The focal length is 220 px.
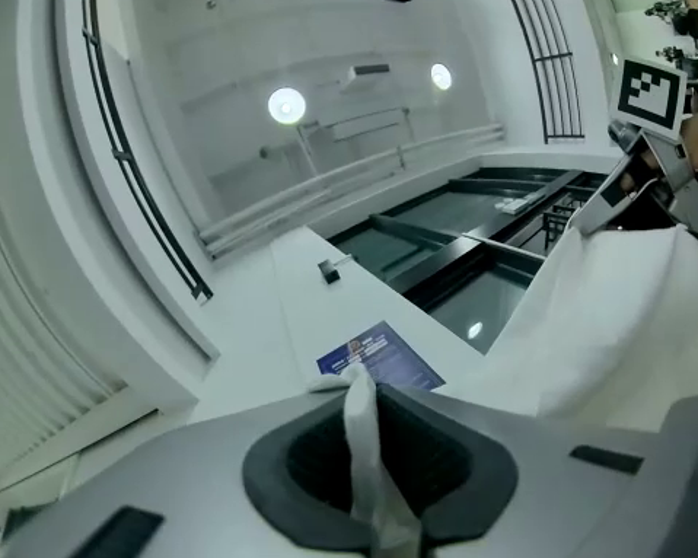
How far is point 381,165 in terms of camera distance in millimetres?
3436

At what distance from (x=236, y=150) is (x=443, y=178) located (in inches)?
141.53

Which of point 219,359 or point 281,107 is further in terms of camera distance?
point 281,107

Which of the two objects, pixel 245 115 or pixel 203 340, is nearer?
pixel 203 340

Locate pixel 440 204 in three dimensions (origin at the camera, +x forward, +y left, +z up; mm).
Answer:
(3205, -1438, 1185)

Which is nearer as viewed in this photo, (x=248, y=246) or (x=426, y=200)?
(x=248, y=246)

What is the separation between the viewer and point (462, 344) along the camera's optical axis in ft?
2.044

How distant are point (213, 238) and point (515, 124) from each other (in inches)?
231.22

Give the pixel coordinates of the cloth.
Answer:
[370, 469]

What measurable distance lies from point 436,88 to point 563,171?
299.6 cm

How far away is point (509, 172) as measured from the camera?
3.178 m

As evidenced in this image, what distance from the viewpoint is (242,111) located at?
2946 millimetres

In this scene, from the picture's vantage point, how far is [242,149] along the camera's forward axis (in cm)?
316.5

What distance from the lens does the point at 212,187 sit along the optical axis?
10.413 ft

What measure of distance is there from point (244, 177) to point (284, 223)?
1.237 metres

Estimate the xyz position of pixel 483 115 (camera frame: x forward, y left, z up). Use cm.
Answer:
(392.5, -307.8, 388.1)

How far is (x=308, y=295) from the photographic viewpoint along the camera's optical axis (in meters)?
1.266

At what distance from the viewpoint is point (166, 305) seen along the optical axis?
0.944 meters
